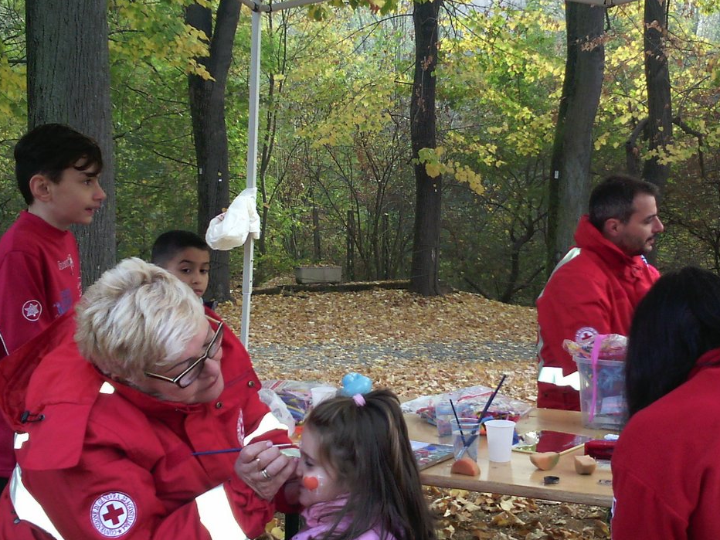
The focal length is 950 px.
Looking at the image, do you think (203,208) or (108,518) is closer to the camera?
(108,518)

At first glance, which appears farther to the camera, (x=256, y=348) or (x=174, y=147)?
(x=174, y=147)

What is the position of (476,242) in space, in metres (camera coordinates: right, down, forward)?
(2.53, -0.61, 20.53)

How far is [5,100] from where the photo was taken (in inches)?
430

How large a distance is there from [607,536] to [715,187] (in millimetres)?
14283

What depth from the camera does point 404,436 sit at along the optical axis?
7.42 ft

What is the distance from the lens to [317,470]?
7.44 feet

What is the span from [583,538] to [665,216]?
46.7 ft

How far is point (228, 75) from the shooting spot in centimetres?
1764

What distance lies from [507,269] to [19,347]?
18.1 m

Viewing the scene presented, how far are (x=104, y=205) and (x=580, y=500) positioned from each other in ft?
12.5

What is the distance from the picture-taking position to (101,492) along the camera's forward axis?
6.90 feet

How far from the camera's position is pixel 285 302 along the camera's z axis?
15857 mm

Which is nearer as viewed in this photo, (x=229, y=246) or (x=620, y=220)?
(x=620, y=220)

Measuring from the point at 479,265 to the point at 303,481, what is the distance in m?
18.5

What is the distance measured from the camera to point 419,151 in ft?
52.6

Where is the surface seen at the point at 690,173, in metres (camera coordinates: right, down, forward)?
(6.35, -1.86, 18.02)

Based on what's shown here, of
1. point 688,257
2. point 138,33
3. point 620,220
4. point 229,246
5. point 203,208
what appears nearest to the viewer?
point 620,220

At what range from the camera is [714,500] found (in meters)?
1.70

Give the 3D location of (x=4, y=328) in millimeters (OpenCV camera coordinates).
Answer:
(-1136, 186, 3082)

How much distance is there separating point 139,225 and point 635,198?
1843cm

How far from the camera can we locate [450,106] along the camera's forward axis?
18186mm

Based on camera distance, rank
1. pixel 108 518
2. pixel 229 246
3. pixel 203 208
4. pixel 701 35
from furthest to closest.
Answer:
pixel 701 35 > pixel 203 208 > pixel 229 246 > pixel 108 518
